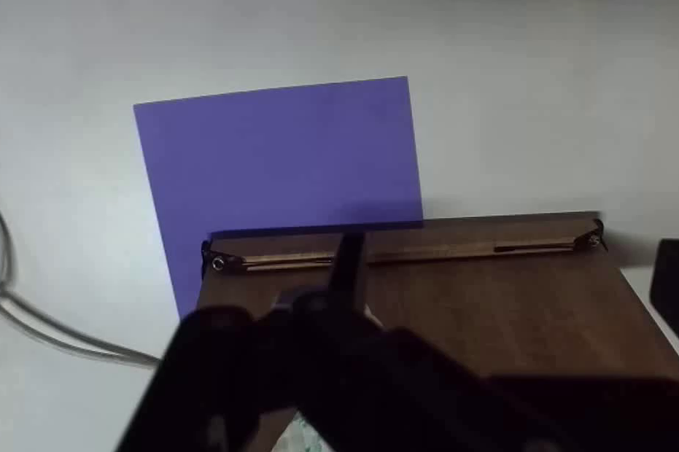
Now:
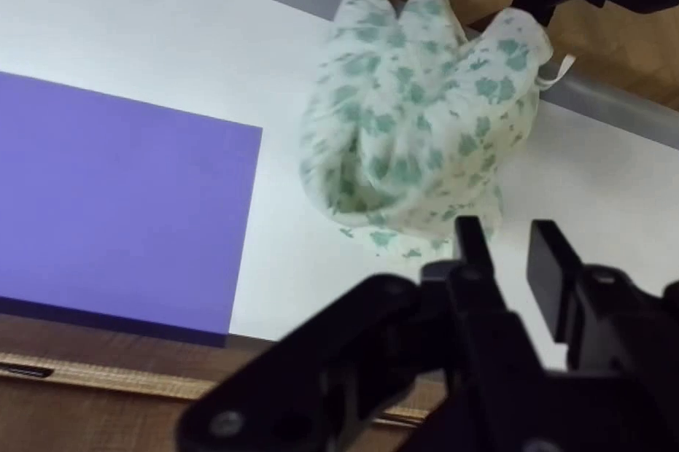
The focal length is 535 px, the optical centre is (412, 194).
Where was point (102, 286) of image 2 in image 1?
[340, 207]
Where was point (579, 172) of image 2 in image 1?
[649, 31]
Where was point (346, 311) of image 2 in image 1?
on the gripper
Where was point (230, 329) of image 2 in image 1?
[424, 215]
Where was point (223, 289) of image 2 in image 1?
[412, 190]
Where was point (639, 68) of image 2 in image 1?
out of view
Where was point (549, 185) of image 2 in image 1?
[626, 49]
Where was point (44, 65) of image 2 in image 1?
[267, 78]
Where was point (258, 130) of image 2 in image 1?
[404, 78]
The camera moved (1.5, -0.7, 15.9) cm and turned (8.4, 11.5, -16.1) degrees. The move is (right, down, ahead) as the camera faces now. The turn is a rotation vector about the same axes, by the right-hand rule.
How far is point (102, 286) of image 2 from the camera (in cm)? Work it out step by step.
Same point in image 1: (340, 207)
Lens distortion: small
Corrected for the turn = (340, 207) rotated by (-8.4, -11.5, 16.1) degrees = (214, 251)
Disparity in x = 214 - 102 = 112 px
Pixels from centre = 214 - 412 = -198 px
Depth = (focal length · move right - pixels from centre · move ahead) / disparity = (535 · 1.5 - (-198) · 15.9) / 112 = (802.5 - (-3148.2)) / 112 = 3950.7 / 112 = 35.3 cm
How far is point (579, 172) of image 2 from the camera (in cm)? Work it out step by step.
Same point in image 1: (649, 31)
Lens distortion: small
Corrected for the turn = (649, 31) rotated by (-8.4, -11.5, 16.1) degrees = (548, 172)
Disparity in x = 548 - 579 = -31 px
Pixels from centre = 548 - 412 = 136 px
Depth = (focal length · move right - pixels from centre · move ahead) / disparity = (535 · 1.5 - 136 · 15.9) / (-31) = (802.5 - 2162.4) / (-31) = -1359.9 / (-31) = 43.9 cm
